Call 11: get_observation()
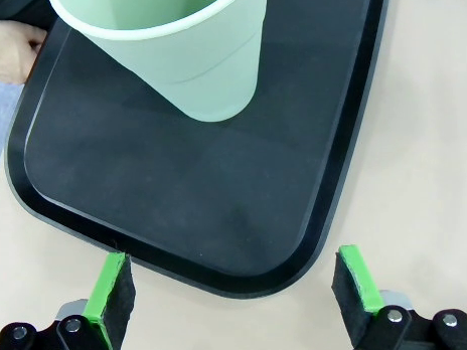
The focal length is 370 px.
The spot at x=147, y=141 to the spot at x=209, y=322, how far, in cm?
Approximately 14.1 cm
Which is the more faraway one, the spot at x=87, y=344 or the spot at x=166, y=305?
The spot at x=166, y=305
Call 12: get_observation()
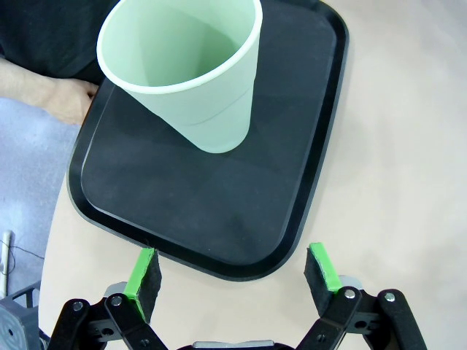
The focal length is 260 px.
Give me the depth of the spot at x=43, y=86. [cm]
Approximately 30.8 cm
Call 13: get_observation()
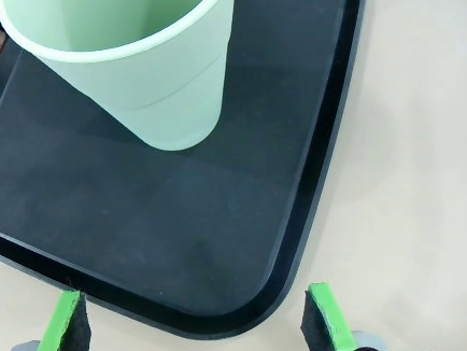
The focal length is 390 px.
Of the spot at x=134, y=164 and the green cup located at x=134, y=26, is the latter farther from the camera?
Nope
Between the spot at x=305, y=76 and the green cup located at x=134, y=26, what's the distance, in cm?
Approximately 12.6 cm
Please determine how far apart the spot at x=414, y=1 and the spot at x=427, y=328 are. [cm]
Approximately 26.0 cm
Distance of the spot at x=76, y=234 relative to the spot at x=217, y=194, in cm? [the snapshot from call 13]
Approximately 10.2 cm
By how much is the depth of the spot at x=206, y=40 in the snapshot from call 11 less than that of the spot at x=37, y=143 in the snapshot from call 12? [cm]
113.2 cm
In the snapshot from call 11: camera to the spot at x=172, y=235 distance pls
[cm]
Approximately 25.6 cm
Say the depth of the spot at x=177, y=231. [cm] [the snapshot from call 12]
Approximately 25.5 cm
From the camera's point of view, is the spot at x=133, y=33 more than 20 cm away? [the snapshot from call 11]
Nope
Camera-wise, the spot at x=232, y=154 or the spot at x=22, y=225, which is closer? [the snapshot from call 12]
The spot at x=232, y=154
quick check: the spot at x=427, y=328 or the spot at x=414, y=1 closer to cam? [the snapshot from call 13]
The spot at x=427, y=328
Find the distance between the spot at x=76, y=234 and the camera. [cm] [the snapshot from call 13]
Approximately 25.1 cm
